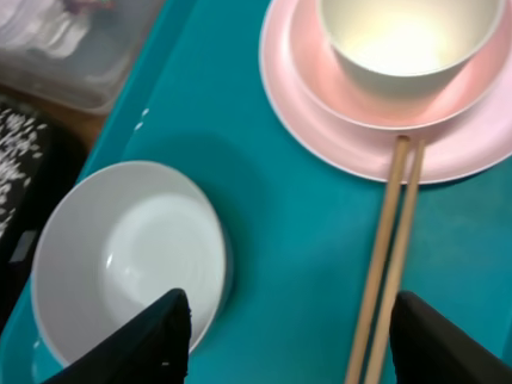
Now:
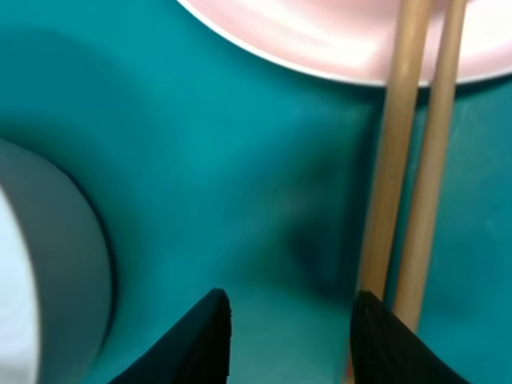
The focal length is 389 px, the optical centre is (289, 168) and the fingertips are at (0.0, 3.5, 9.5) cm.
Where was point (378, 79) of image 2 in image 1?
[383, 178]
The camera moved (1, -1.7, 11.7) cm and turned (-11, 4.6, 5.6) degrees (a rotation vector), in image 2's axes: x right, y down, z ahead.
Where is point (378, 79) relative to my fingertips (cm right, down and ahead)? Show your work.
Match in image 1: (383, 178)
Lens distortion: small
Corrected for the turn = (383, 178) rotated by (11, -4.6, -5.6) degrees = (349, 95)
Disparity in x = 349 - 378 = -29 px
Pixels from centre = 349 - 289 = 60 px
Depth = (focal length · move right - pixels from centre · move ahead) / disparity = (389 · 1 - 60 · 11.7) / (-29) = (389 - 702) / (-29) = -313 / (-29) = 10.8 cm
Right of the camera = (x - centre x) · depth / focal length = (378 - 289) · 10.8 / 389 = 2.5 cm
Down from the camera = (y - centre y) · depth / focal length = (79 - 168) · 10.8 / 389 = -2.5 cm
Offset = (right, down, depth) - fingertips = (2.5, -2.5, 10.8) - (0.0, 3.5, 9.5) = (2.5, -6.0, 1.3) cm
Would closing now pinch that exact spot? no
